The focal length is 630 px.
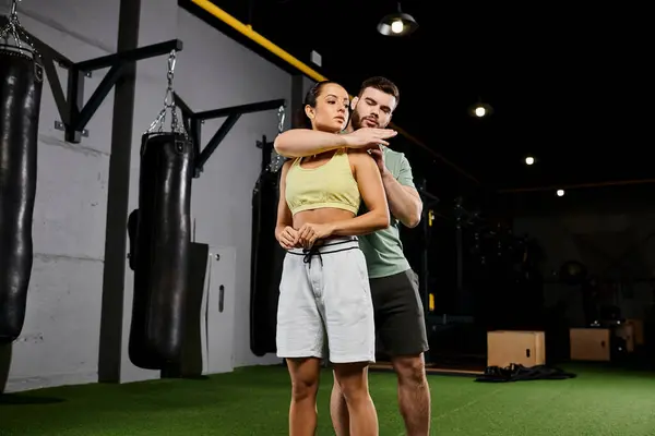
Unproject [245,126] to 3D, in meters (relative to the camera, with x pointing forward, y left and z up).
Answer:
(6.86, 0.90, 1.00)

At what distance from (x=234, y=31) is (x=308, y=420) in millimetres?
5529

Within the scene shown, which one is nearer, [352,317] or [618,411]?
[352,317]

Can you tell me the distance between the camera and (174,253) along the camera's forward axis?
11.6ft

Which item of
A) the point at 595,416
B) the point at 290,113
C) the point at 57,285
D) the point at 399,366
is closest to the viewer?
the point at 399,366

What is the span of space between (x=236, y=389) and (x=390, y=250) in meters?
2.87

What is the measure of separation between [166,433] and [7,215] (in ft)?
4.01

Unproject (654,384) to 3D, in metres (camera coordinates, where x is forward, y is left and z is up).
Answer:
(5.41, -2.81, -1.43)

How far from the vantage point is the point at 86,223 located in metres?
4.83

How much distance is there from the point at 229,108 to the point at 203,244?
124cm

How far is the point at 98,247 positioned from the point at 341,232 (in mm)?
3706

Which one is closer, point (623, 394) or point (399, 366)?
point (399, 366)

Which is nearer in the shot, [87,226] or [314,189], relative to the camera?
[314,189]

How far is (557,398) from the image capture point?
4.37m

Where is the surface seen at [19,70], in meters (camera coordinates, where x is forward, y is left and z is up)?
(2.87, 1.41, 0.67)

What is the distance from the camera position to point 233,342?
20.3 feet

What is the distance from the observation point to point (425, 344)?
2.04 m

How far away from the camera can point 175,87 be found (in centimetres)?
582

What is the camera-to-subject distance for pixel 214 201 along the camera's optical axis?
627cm

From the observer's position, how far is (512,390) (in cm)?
474

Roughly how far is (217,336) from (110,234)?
1369mm

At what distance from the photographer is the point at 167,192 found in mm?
3562

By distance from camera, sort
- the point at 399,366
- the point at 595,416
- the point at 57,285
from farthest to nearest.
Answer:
the point at 57,285 → the point at 595,416 → the point at 399,366
